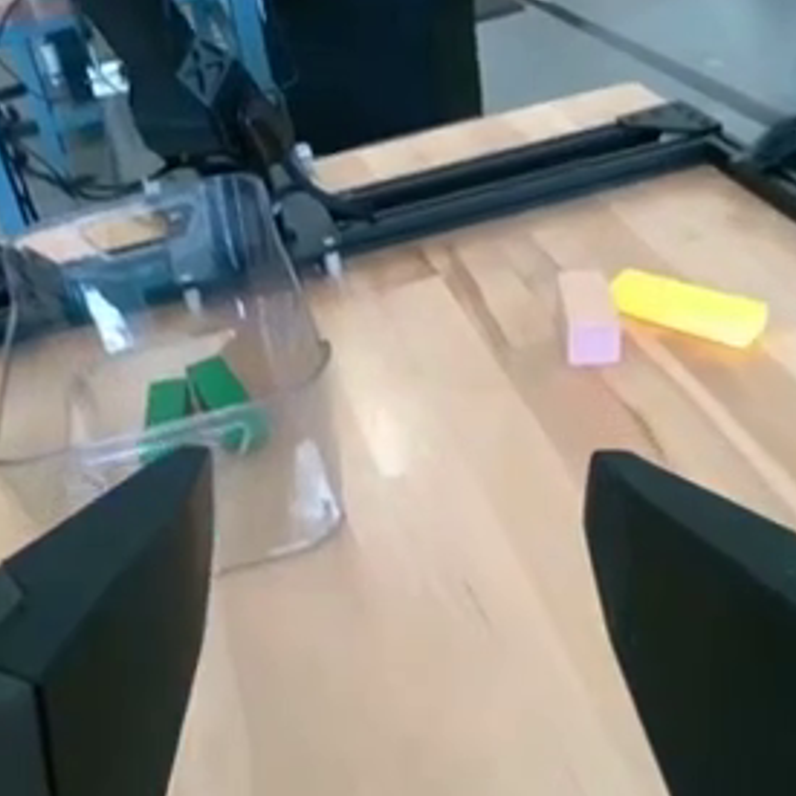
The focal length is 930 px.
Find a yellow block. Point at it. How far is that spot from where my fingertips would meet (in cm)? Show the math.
Where the fingertips would meet: at (399, 499), depth ≈ 10.9 cm
Yellow block: at (701, 311), depth ≈ 55.0 cm
Forward = object depth - fingertip depth = 55.0 - 10.9 = 44.1 cm
Right of the fingertips ≈ 22.3 cm
Down from the fingertips ≈ -3.6 cm
Straight-line distance = sqrt(forward^2 + right^2 + down^2) = sqrt(44.1^2 + 22.3^2 + (-3.6)^2) = 49.5 cm
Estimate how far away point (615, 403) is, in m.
0.52
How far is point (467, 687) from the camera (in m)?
0.39
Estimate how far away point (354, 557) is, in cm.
45.8
